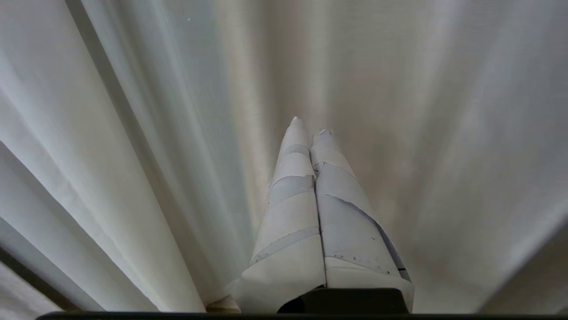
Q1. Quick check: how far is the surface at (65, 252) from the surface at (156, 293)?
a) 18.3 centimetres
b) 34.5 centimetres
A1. a)

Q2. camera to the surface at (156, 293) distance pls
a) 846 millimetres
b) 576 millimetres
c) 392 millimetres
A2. b)

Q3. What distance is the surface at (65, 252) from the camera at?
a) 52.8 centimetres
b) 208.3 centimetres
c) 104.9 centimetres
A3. a)

